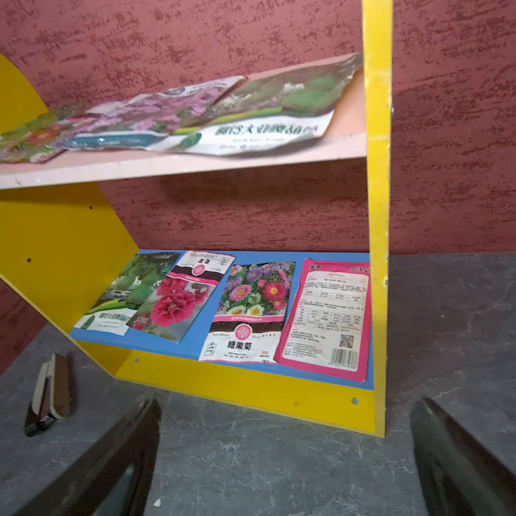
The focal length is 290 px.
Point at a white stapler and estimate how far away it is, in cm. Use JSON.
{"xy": [51, 395], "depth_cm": 53.5}
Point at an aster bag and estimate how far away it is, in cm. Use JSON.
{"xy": [253, 308], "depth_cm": 42.8}
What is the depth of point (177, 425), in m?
0.479
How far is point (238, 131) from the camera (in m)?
0.185
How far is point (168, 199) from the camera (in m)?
0.696
